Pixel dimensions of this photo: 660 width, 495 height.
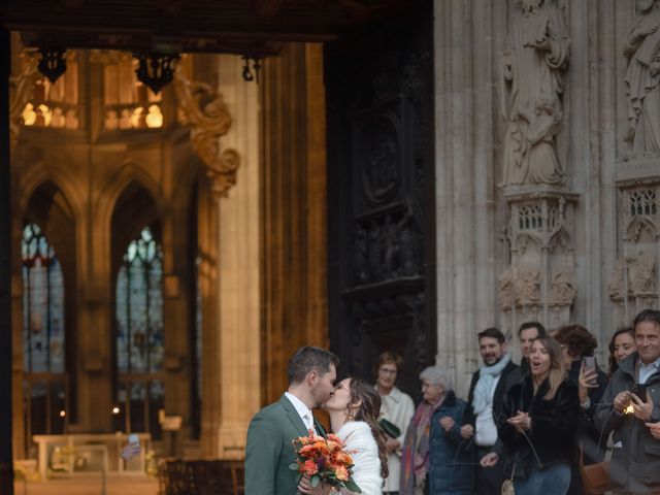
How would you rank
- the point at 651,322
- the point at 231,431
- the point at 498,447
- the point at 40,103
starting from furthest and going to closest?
the point at 40,103
the point at 231,431
the point at 498,447
the point at 651,322

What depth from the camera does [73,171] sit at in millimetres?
38906

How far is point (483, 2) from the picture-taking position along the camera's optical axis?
13.9 meters

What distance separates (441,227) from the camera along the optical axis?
14.1 m

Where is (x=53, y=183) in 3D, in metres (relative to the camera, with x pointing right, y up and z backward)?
(-5.88, 1.37, -38.97)

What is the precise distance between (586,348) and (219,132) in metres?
16.1

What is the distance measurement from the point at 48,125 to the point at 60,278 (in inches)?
174

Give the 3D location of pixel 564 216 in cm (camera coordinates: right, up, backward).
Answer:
(168, 23, -1314)

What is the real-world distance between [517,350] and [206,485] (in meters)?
9.95

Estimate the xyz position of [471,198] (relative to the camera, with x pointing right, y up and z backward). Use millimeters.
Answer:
(1074, 371, -13898)

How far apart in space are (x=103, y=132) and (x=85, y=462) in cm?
838

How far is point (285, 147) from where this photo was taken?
2298cm

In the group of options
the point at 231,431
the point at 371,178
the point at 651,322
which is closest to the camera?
the point at 651,322

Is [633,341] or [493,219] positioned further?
[493,219]

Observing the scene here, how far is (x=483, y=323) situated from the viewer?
45.1 ft

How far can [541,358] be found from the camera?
10.6 metres

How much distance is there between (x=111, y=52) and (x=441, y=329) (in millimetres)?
20142

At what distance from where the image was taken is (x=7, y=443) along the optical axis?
14883 mm

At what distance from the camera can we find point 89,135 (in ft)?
127

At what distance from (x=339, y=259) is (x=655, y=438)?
6.39 m

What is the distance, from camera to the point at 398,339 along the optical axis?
1510 centimetres

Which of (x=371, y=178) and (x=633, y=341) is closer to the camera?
(x=633, y=341)

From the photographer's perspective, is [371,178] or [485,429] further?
[371,178]
